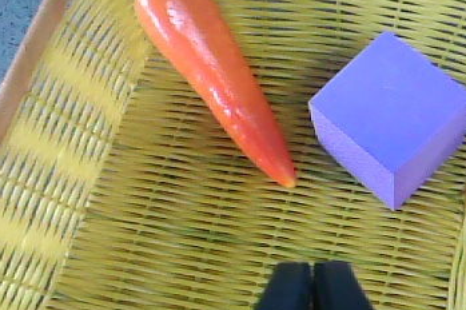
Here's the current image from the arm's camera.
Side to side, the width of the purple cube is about 7.7 cm.
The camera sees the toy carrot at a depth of 36.6 cm.
